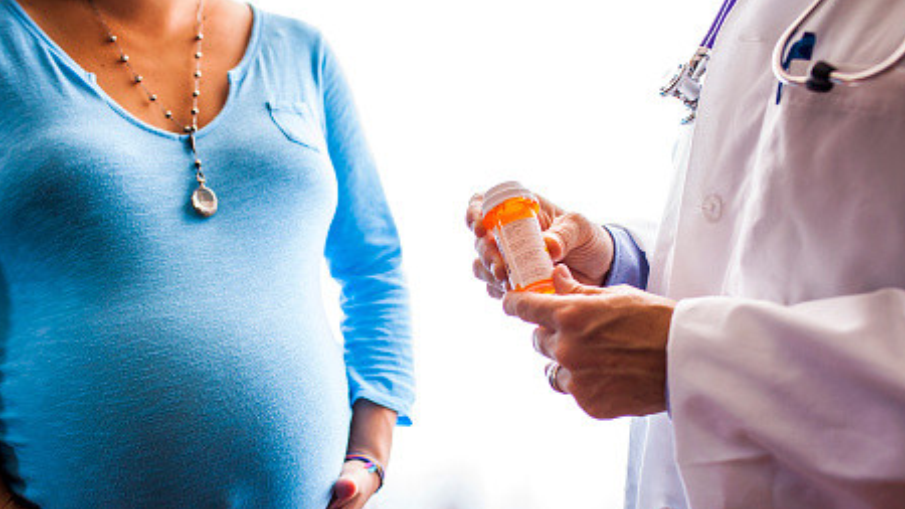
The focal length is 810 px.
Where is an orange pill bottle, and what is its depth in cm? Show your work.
Pixel: (519, 236)
Edge pixels: (501, 184), (537, 290)
Apparent size = √((537 − 501)² + (290 − 184)²) = 112 px
Physical size ≈ 8.2 cm
Depth = focal length × physical size ÷ apparent size = 810 × 8.2 ÷ 112 = 59.3 cm
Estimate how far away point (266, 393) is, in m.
0.621
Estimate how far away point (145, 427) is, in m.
0.582
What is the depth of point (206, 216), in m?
0.638
